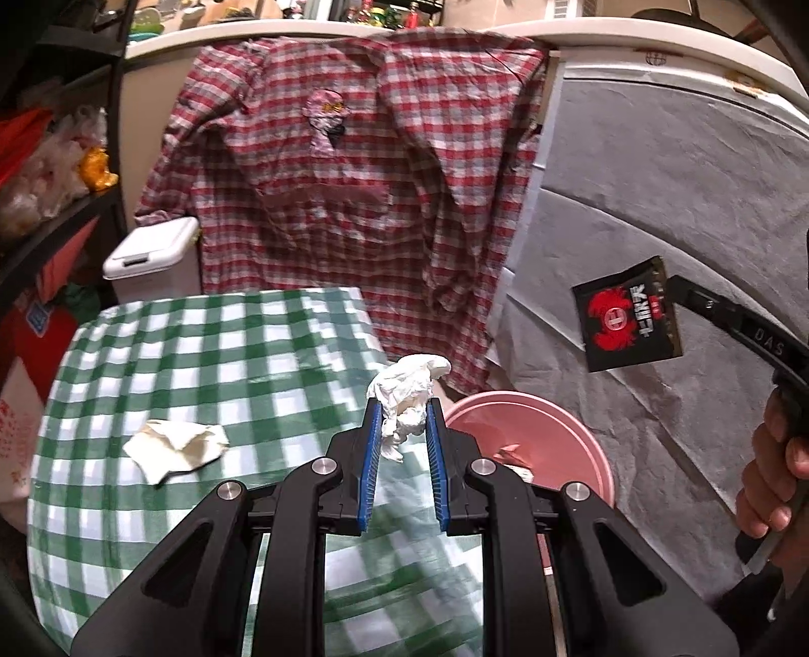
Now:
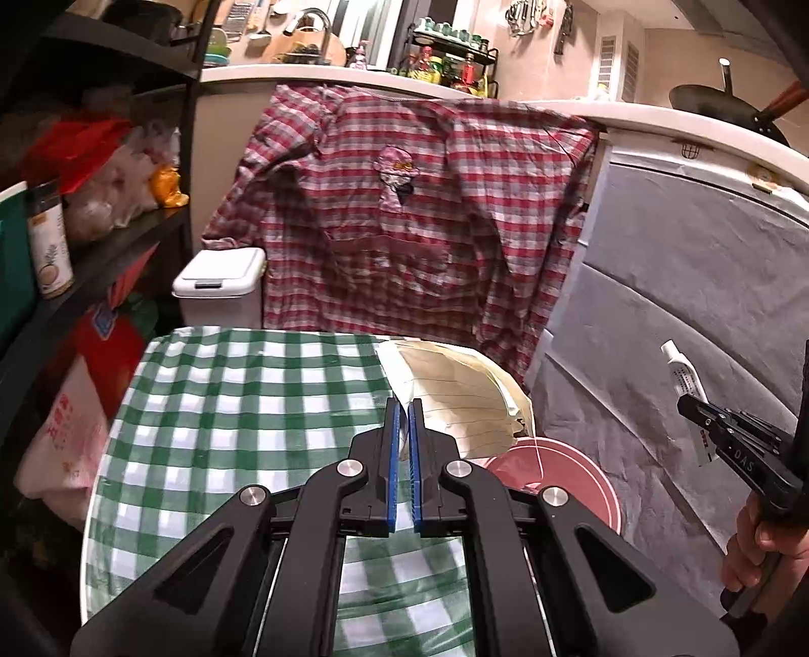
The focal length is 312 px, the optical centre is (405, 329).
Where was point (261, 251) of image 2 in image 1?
[193, 220]
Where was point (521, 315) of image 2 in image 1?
[474, 253]
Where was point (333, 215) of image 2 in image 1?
[263, 169]
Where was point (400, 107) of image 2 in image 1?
[328, 49]
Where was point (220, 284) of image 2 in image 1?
[147, 258]
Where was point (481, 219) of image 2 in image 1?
[420, 150]
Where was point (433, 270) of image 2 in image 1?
[373, 214]
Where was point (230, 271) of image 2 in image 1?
[158, 243]
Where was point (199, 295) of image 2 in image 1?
[129, 273]
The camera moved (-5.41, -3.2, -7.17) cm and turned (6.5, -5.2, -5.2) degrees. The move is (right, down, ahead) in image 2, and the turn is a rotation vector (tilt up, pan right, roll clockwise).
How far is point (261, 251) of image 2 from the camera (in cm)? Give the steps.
Match in image 1: (193, 220)
Lens distortion: too large to triangulate
Depth ~ 71.4 cm
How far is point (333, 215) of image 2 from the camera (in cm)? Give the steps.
Match in image 1: (263, 169)
Lens distortion: too large to triangulate
Depth ~ 70.2 cm
